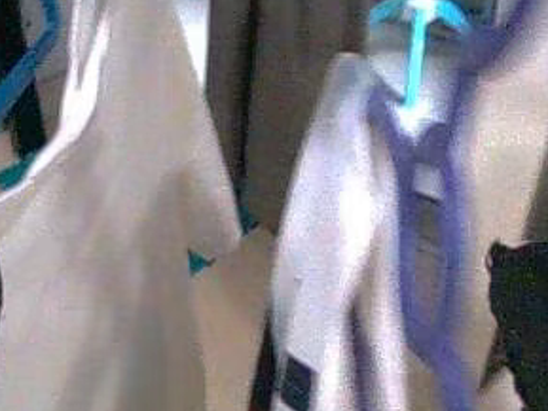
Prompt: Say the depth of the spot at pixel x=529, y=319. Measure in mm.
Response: Close to 100 mm.

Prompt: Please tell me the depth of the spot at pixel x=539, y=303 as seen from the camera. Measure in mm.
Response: About 98 mm from the camera.

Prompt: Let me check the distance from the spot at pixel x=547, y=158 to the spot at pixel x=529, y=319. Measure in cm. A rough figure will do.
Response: They're about 59 cm apart.

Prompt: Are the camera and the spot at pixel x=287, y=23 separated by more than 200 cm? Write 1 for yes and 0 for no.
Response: 0

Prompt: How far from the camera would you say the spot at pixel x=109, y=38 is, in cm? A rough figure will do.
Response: Roughly 31 cm.

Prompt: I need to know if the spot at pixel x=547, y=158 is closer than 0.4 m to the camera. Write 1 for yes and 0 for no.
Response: 0

